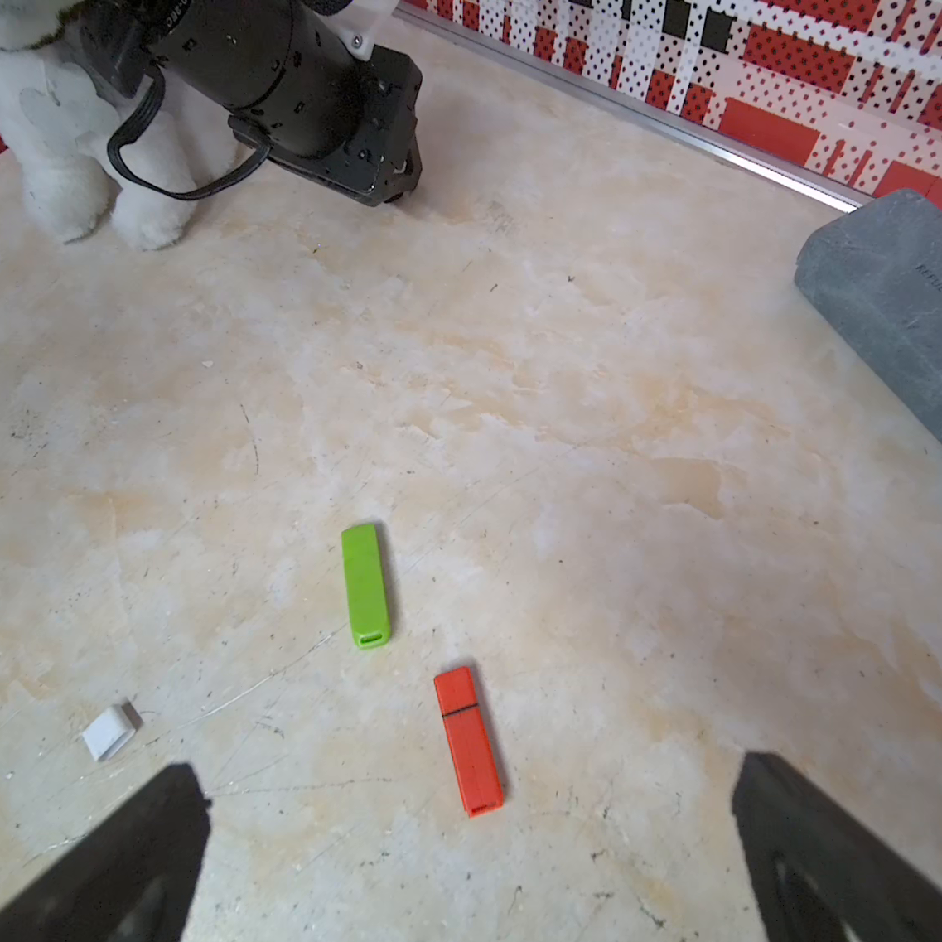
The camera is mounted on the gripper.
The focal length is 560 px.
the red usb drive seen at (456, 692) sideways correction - 0.5 cm to the left
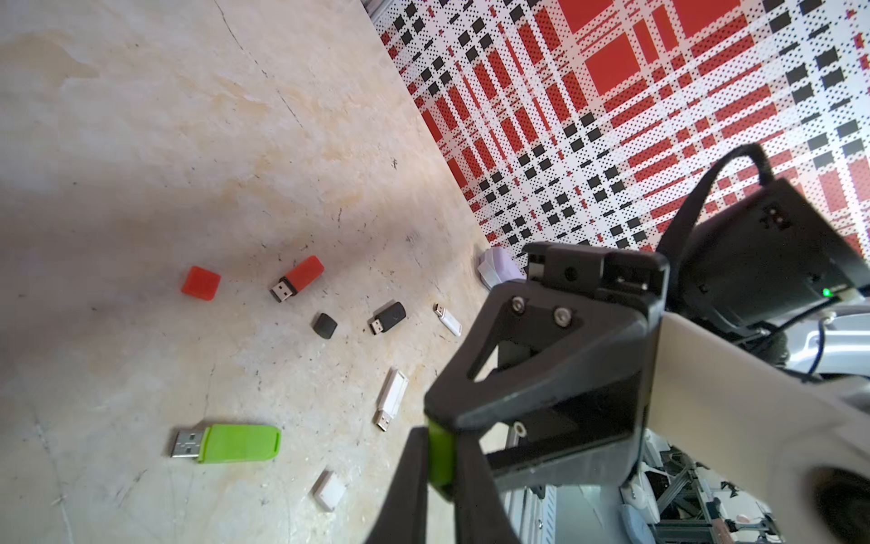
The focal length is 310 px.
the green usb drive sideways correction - 12.7 cm to the left
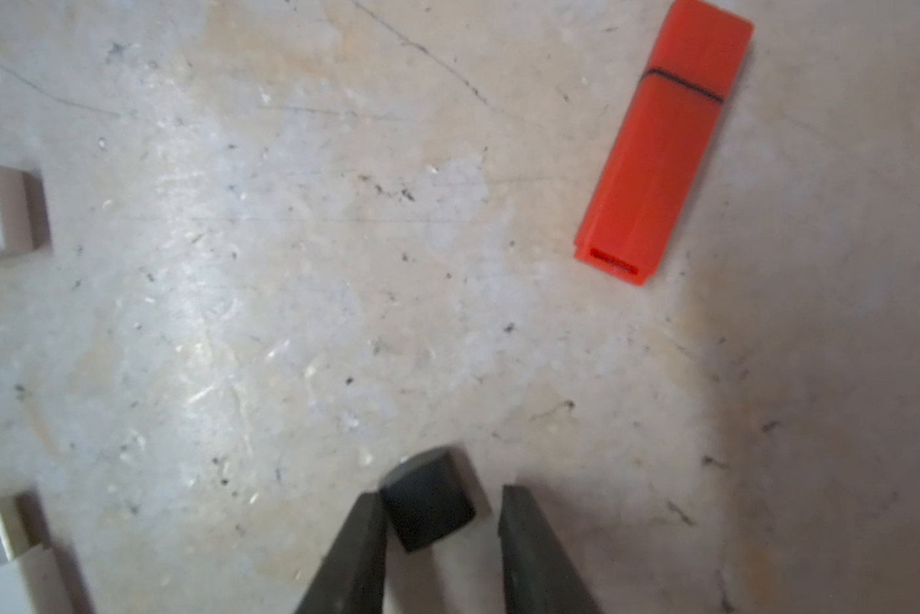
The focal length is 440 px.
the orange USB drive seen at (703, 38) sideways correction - 5.5 cm to the right
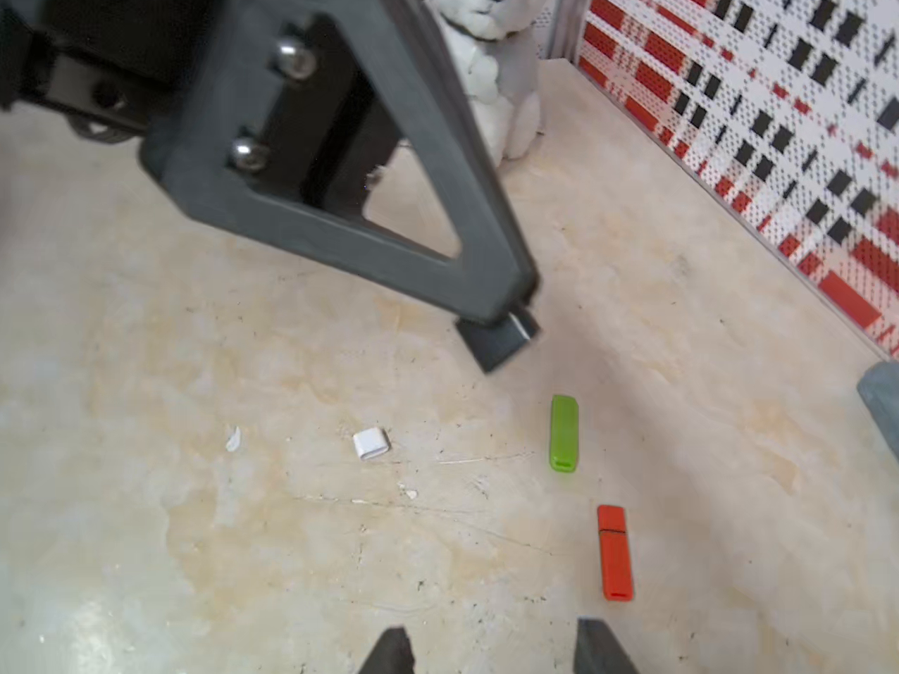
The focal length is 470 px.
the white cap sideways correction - 8.1 cm to the left
